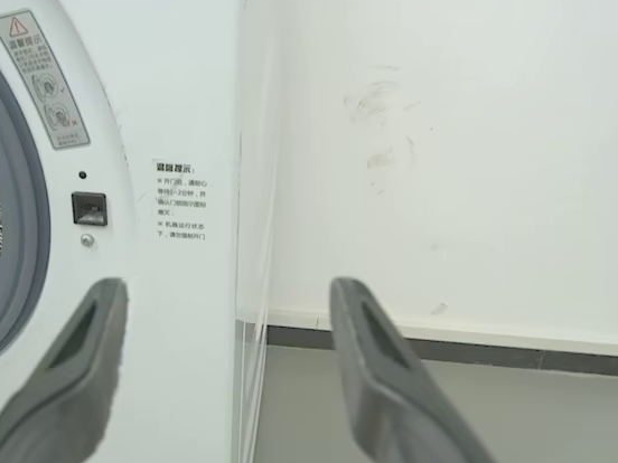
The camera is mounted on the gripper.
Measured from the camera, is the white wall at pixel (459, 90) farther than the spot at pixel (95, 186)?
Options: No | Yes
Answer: Yes
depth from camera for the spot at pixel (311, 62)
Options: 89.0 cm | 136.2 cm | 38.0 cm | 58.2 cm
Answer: 89.0 cm
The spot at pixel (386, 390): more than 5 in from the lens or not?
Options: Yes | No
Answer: No
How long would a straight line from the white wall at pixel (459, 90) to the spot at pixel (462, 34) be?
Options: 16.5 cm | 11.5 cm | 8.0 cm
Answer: 8.0 cm
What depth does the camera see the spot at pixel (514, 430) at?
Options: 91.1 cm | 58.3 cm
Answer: 91.1 cm
